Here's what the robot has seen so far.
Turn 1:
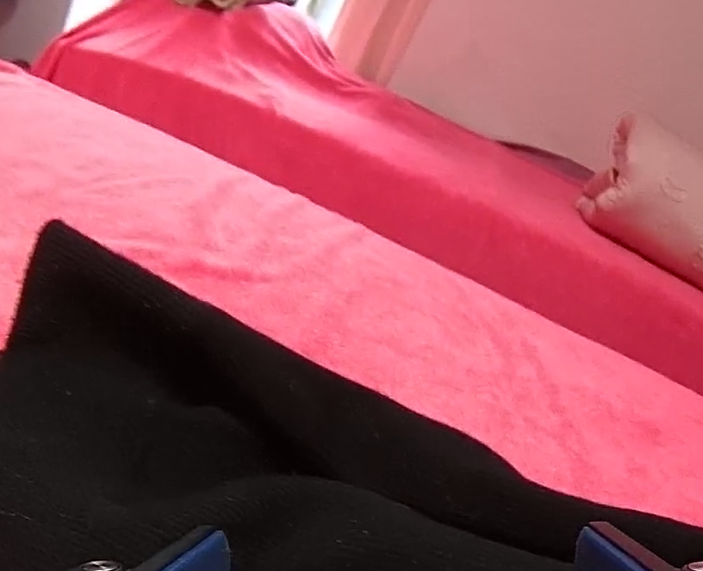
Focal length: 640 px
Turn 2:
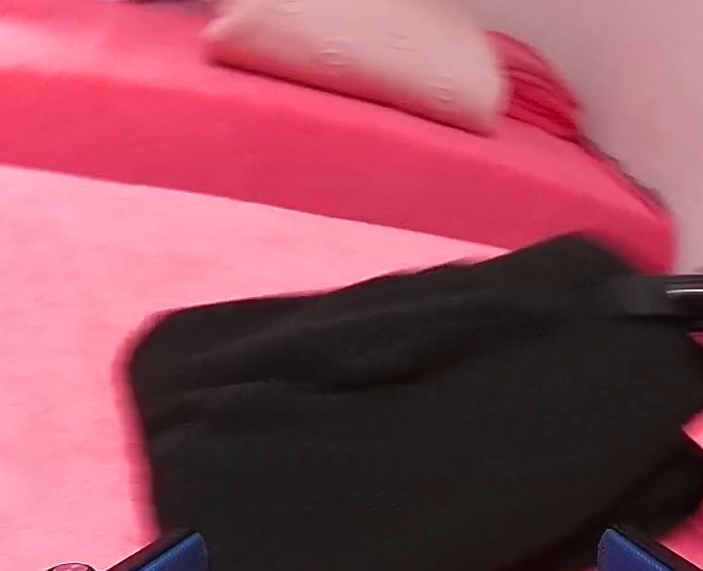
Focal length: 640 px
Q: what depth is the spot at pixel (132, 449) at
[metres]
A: 0.234 meters.
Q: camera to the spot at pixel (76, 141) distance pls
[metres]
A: 0.759 meters.
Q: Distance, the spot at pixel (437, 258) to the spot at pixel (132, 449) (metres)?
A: 0.303 meters.
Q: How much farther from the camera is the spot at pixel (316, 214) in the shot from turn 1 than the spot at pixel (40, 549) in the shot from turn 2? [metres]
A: 0.276 meters.
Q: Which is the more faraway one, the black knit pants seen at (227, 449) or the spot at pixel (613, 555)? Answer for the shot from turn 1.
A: The black knit pants seen at (227, 449).
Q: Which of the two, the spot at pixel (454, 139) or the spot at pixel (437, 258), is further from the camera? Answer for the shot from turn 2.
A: The spot at pixel (454, 139).
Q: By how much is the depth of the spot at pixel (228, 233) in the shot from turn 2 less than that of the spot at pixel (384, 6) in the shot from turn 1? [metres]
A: 1.036 meters.
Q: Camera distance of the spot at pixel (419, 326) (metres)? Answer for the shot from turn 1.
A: 0.362 meters.
